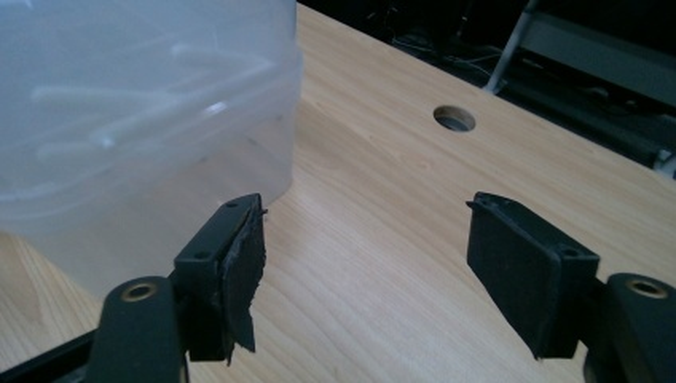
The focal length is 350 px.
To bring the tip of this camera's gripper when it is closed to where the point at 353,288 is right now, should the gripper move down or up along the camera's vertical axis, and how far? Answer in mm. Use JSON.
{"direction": "down", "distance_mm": 61}

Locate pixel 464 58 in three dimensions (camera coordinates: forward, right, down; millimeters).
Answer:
(1810, 674, -705)

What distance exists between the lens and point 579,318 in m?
0.069

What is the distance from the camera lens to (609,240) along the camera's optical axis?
0.305m

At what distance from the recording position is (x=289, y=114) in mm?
248

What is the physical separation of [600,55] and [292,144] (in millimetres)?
1543

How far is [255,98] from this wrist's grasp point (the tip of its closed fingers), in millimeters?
134

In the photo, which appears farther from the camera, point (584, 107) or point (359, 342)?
point (584, 107)

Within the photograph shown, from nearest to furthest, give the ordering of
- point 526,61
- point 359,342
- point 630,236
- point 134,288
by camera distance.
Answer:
1. point 134,288
2. point 359,342
3. point 630,236
4. point 526,61

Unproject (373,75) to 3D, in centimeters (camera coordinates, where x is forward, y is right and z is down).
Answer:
(44.0, 4.8, -14.9)

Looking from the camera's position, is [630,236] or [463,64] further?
[463,64]

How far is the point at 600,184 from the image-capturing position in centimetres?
35.1

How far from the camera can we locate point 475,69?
176.9cm

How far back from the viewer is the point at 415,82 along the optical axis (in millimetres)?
439

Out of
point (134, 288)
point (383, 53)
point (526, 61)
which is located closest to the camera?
point (134, 288)

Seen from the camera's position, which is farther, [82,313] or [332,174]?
[332,174]

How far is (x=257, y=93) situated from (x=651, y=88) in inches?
64.87

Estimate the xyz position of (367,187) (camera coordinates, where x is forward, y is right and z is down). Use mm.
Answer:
(315, 28, -5)

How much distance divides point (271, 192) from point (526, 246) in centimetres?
22.8

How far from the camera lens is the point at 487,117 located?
406 millimetres

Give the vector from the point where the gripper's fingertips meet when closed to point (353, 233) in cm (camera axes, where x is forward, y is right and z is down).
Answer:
(16.9, 0.4, 2.5)

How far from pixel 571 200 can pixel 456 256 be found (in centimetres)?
14.8

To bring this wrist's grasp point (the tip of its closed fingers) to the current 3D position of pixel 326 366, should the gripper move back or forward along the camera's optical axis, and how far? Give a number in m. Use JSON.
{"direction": "forward", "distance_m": 0.103}

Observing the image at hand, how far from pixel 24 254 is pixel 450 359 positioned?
0.303 m

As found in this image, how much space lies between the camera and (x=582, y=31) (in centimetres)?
131.2

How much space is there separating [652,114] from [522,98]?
0.610 meters

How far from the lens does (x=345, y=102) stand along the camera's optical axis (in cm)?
39.5
